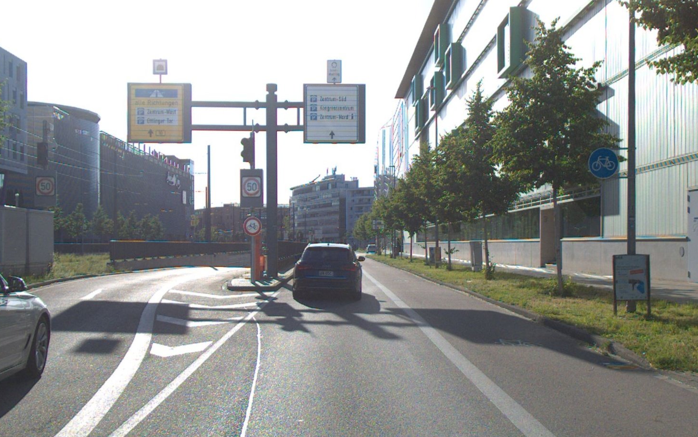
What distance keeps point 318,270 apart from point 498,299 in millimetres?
4795

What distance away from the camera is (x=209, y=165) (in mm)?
70285

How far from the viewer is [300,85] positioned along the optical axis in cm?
3158

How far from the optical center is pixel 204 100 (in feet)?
105

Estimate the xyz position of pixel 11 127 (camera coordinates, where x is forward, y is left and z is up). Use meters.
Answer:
(22.56, 9.75, 2.50)

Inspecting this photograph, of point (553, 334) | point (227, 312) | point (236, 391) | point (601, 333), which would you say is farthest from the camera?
point (227, 312)

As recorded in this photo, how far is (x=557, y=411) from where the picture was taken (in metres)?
7.11

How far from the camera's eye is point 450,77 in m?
67.5

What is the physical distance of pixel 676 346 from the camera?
10634mm

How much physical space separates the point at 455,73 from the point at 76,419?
6370 centimetres

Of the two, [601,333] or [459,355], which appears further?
[601,333]

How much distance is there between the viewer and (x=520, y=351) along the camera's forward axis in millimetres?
11237

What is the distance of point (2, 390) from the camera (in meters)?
7.47

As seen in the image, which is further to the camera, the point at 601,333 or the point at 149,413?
the point at 601,333

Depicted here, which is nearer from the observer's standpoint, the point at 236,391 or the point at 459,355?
the point at 236,391

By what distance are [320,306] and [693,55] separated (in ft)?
34.6

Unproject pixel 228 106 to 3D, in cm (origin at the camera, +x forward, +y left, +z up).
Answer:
(3217, 500, 443)

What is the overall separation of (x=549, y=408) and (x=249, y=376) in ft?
11.3

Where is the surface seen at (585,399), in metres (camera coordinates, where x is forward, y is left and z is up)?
(7.79, -2.40, -1.75)

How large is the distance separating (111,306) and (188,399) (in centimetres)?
1017

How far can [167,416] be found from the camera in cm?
678

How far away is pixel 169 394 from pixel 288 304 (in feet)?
35.4

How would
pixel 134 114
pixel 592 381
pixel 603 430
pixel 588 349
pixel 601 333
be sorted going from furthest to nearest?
pixel 134 114
pixel 601 333
pixel 588 349
pixel 592 381
pixel 603 430
